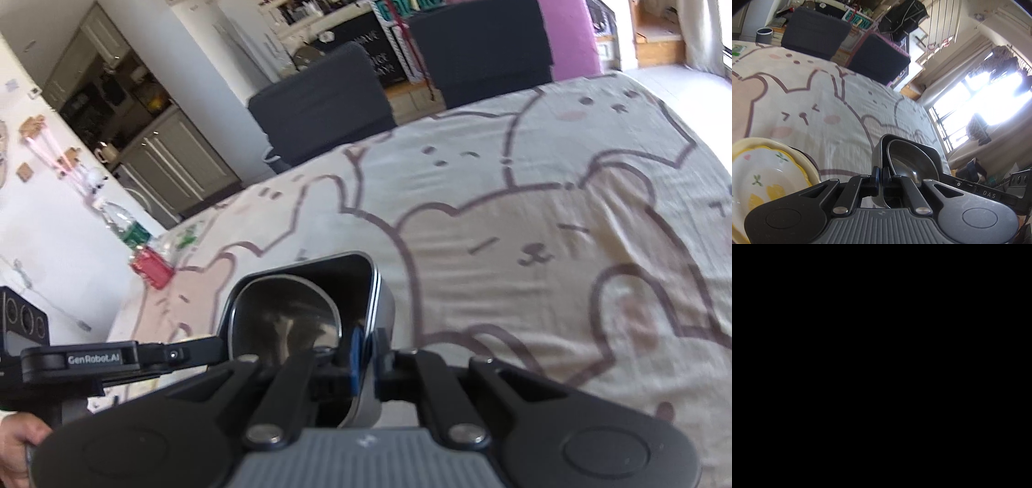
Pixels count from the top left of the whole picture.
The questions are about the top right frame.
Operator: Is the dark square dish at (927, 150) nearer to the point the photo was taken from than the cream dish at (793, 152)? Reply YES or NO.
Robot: NO
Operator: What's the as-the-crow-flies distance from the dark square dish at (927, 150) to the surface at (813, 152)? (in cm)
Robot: 23.1 cm
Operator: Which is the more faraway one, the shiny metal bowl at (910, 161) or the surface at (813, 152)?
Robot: The surface at (813, 152)
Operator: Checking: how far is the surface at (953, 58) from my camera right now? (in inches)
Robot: 98.3 in
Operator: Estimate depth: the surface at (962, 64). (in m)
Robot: 2.237 m
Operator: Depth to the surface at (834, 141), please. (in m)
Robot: 0.327 m
